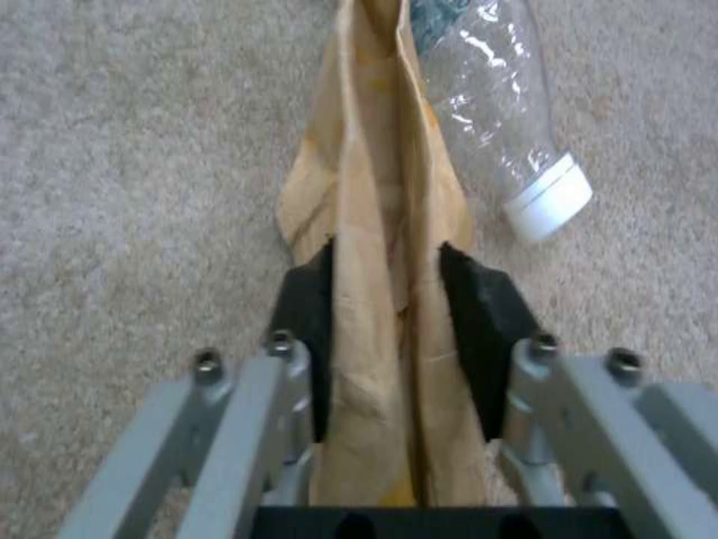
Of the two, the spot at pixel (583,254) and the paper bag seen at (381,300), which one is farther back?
spot at pixel (583,254)
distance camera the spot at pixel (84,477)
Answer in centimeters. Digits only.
11.7
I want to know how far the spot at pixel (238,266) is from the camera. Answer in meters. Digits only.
0.145
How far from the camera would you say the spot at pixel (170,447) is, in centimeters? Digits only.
6.8
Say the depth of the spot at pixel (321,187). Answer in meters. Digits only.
0.139
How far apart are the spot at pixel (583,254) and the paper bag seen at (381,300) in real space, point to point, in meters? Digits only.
0.139
